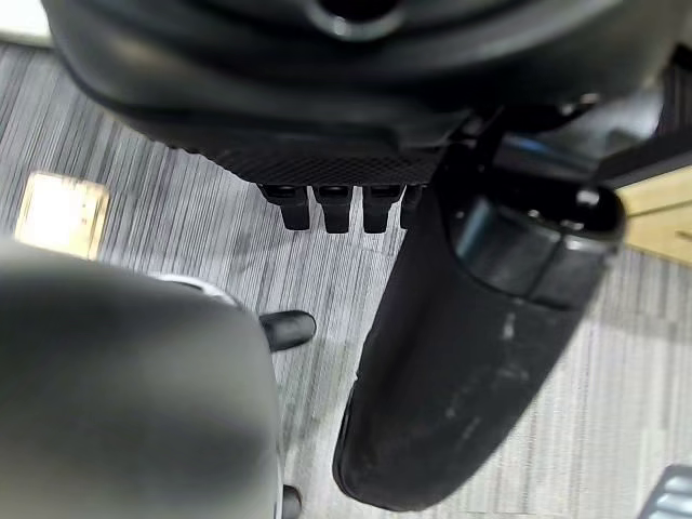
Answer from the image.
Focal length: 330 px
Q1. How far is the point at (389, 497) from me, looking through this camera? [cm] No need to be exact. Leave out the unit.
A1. 9

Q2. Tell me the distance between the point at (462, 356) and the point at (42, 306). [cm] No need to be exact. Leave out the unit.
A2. 11

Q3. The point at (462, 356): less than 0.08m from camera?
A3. yes

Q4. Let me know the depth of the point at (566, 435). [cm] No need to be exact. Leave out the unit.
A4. 74

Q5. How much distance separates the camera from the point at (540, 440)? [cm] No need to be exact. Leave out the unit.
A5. 72

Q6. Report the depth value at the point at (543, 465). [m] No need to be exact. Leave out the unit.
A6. 0.72

